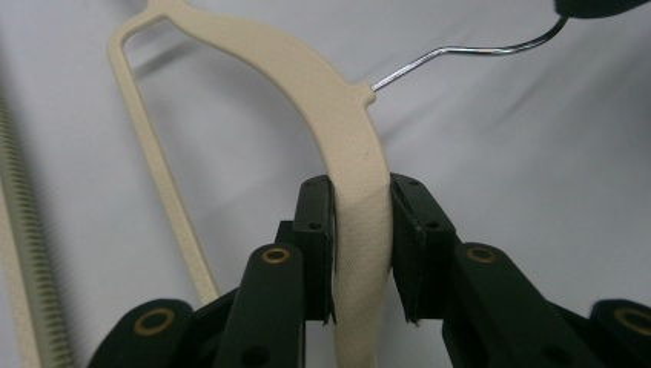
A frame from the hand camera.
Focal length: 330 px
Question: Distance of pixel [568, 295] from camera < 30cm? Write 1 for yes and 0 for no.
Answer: 1

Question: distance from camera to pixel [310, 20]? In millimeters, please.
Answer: approximately 157mm

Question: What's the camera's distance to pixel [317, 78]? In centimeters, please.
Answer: approximately 9.4cm

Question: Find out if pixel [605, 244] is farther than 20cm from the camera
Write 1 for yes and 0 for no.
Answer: 0

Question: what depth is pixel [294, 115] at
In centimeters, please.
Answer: approximately 13.7cm

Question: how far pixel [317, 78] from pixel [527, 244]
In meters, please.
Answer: approximately 0.097m

